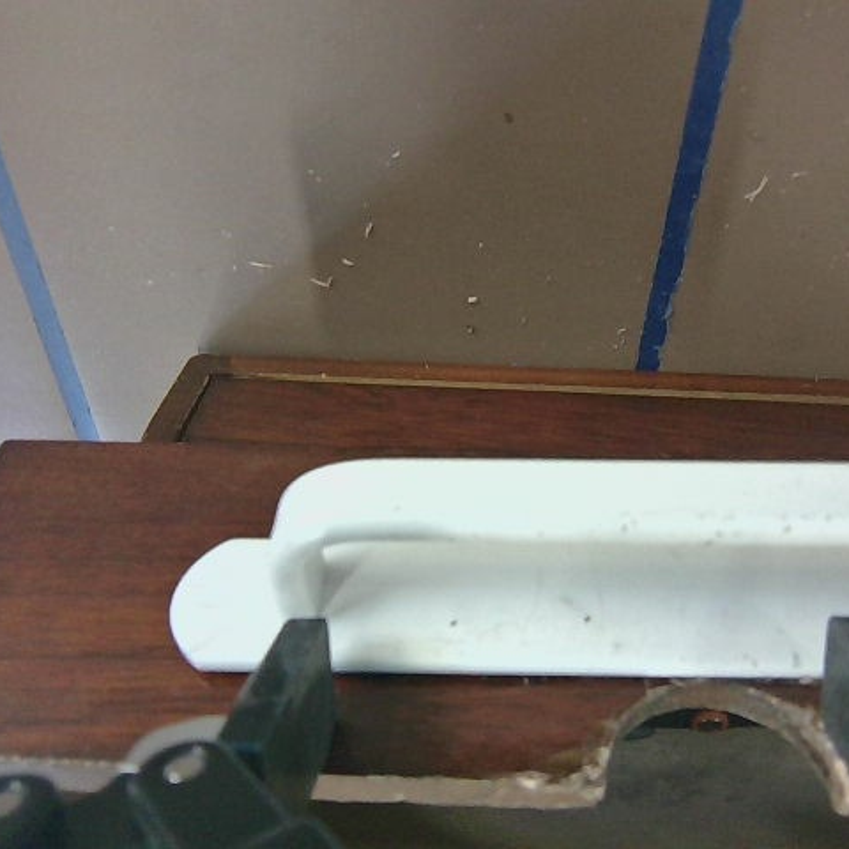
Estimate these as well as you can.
With the gripper as reference, the white handle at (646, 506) sits to the right.
The gripper-frame vertical offset from the gripper line to the white handle comes out to 25 mm up.
